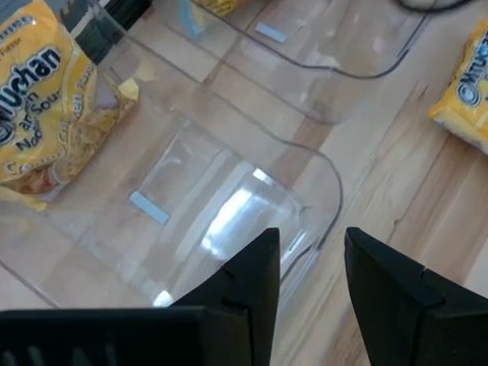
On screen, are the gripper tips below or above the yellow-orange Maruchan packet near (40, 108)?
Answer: In the image, the gripper tips are below the yellow-orange Maruchan packet near (40, 108).
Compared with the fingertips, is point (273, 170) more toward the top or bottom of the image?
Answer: Point (273, 170) is closer to the top edge than the fingertips.
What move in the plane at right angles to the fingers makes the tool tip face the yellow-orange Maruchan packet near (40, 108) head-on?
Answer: You'd go 0.178 m left and 0.029 m up.
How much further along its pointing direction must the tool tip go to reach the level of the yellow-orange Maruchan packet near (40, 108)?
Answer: I'd say 0.133 m.
